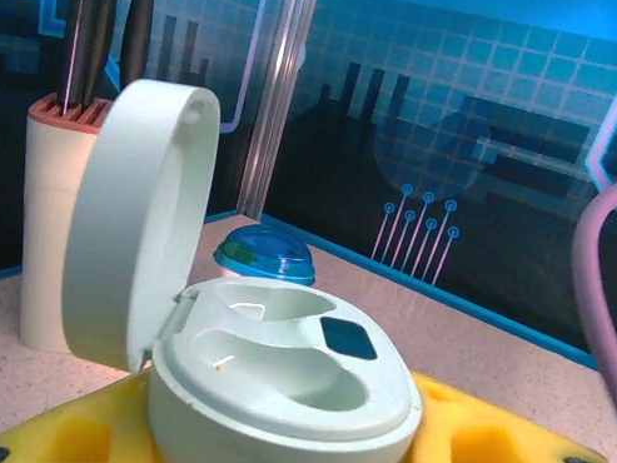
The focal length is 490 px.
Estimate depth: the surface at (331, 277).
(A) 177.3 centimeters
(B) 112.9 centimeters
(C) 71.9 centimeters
C
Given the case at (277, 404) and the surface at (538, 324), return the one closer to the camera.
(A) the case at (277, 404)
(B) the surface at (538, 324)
A
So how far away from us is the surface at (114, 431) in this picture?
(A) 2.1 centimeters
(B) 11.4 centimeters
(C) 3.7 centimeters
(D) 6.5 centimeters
D
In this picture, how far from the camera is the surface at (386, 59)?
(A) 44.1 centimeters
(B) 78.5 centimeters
B
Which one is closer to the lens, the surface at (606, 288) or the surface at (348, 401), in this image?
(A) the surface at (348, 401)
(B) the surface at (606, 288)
A
